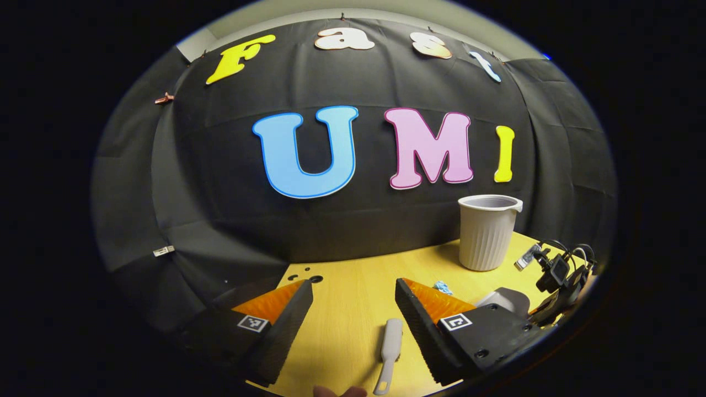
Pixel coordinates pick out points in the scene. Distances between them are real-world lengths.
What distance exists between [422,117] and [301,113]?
397 millimetres

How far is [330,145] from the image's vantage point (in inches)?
20.40

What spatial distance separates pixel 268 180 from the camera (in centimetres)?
53.5

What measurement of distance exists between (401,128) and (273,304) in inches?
23.02

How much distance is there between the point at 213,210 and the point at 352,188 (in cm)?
56.5

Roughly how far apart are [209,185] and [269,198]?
0.923 ft

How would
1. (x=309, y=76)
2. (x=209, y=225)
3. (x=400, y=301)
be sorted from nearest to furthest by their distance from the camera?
1. (x=400, y=301)
2. (x=309, y=76)
3. (x=209, y=225)

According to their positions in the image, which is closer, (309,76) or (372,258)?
(309,76)

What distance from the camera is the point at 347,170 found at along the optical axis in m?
0.537

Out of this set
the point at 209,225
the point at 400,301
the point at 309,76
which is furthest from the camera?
the point at 209,225

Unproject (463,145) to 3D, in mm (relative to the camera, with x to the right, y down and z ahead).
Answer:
(417, -237, 534)

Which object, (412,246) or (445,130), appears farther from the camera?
(412,246)

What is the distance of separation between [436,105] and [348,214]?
21.88 inches

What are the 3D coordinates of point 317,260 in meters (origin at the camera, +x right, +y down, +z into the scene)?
(-0.139, 0.272, 0.671)

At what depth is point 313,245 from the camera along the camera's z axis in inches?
24.97

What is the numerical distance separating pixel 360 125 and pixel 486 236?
557 mm

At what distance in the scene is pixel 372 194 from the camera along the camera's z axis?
1.897 feet

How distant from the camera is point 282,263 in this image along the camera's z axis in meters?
0.649

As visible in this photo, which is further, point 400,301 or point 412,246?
point 412,246

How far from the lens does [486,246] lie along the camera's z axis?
415 millimetres

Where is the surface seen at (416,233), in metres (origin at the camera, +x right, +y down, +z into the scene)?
(0.250, 0.142, 0.647)

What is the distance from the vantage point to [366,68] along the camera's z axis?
0.451 m

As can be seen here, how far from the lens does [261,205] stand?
561 mm
